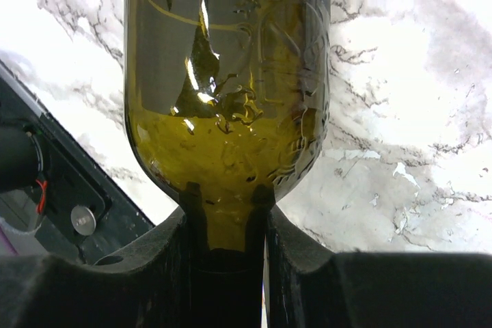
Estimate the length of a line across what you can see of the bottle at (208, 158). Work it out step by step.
True size: about 6.6 cm
Opposite edges: (137, 158), (316, 158)
Size in pixels = 316 - 137 = 179 px
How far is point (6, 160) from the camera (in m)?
0.248
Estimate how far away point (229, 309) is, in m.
0.120
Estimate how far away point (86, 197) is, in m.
0.276
